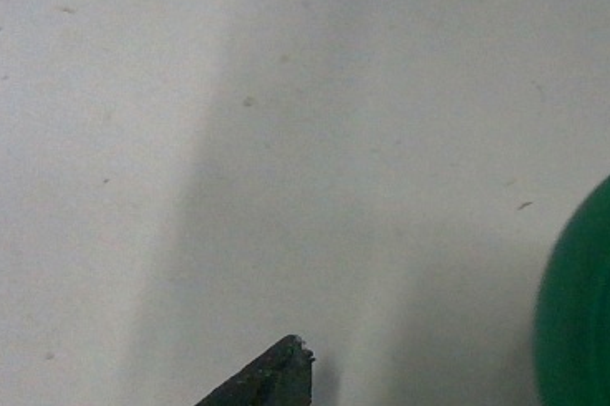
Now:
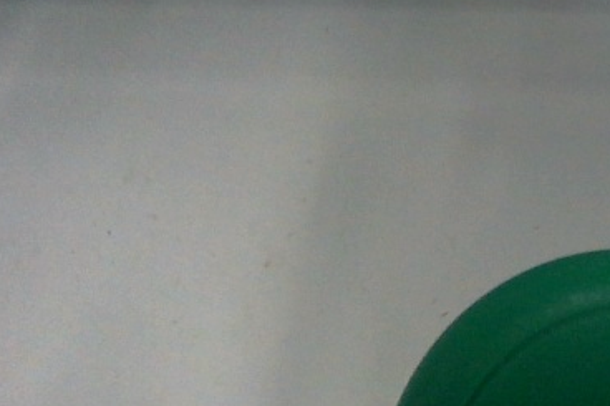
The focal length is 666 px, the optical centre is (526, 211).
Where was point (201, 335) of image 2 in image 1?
[147, 204]
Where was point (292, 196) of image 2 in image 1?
out of view
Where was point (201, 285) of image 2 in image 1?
[146, 126]
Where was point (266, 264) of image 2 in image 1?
[246, 101]
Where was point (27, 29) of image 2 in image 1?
out of view
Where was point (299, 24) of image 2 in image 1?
out of view
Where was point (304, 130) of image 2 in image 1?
out of view
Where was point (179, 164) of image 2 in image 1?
out of view
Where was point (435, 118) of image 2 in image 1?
out of view
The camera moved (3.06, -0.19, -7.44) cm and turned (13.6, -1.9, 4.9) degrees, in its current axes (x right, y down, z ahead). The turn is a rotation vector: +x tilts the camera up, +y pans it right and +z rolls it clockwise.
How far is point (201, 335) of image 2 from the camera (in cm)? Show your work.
Match in image 1: (147, 204)
Lens distortion: small
With the camera's turn undone = (147, 204) rotated by (-13.6, 1.9, -4.9) degrees = (172, 396)
Shift in y = 396 - 335 = 61 px
Pixels from centre = 396 - 211 = 185 px
Depth = (focal length × move down - pixels from centre × move ahead) / shift = (666 × (-0.19) - 185 × (-7.44)) / 61 = (-126.54 - (-1376.4)) / 61 = 1249.86 / 61 = 20.5 cm
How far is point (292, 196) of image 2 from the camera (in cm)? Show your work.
Match in image 1: out of view, so can't triangulate
Depth ≈ 23.1 cm
